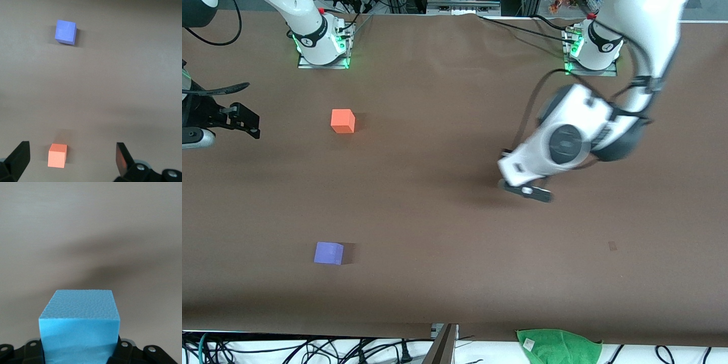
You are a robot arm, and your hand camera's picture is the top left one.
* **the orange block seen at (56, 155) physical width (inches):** 3
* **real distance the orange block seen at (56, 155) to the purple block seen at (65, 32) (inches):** 17
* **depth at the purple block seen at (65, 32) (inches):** 18
